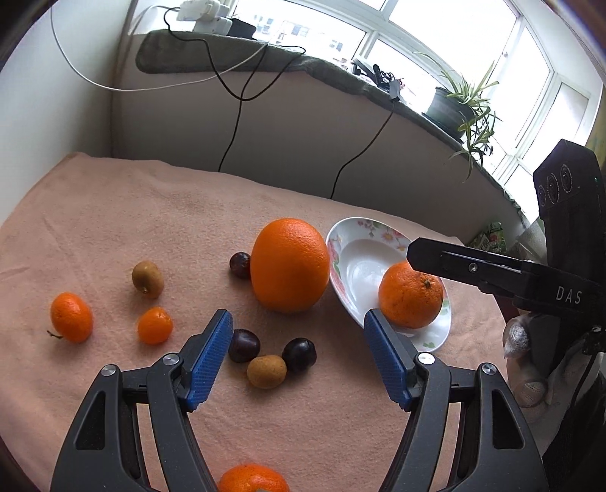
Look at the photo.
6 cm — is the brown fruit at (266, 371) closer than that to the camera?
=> No.
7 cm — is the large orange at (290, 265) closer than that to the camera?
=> No.
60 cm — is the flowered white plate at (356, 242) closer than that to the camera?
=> Yes.
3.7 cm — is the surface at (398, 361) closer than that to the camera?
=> No.
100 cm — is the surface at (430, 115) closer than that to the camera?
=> Yes.
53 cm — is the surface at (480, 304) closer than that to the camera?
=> Yes.
